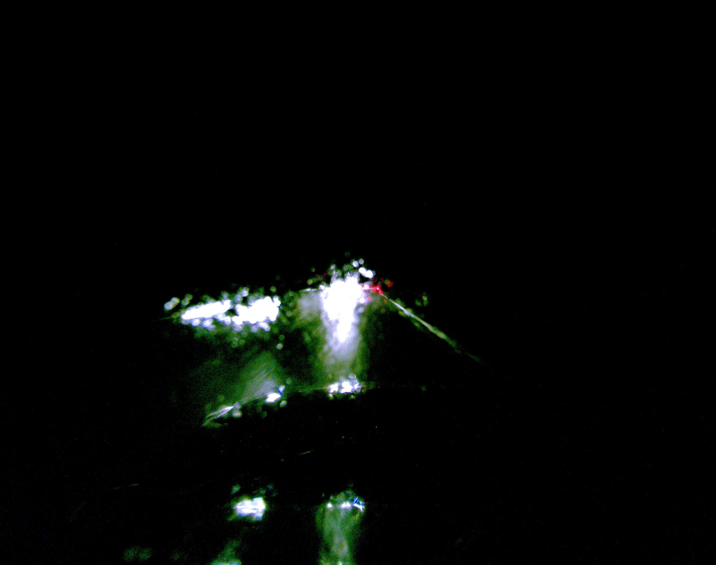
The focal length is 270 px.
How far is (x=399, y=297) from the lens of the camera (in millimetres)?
21034

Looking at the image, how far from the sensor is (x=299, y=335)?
7773mm

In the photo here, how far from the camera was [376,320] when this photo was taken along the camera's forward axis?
35.4 ft

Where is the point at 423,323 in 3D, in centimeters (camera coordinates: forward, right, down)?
(993, 222, 154)

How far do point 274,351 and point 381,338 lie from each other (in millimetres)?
2775

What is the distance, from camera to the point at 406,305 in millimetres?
15466

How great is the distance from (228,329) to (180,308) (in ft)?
11.3

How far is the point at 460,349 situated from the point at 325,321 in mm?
5930

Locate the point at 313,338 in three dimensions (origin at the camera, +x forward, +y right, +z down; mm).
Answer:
(7509, -1394, 1597)

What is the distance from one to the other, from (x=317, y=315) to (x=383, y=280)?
15477 mm

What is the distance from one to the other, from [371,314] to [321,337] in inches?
215

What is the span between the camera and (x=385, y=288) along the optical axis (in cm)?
2737

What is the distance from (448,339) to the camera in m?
6.85

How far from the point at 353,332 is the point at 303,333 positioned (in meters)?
1.49

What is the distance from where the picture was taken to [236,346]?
24.9 ft

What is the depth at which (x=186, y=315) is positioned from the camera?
9.92 meters

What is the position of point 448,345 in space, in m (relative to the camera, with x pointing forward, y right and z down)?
(6.45, 2.05, 1.54)

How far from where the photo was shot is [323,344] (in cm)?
676
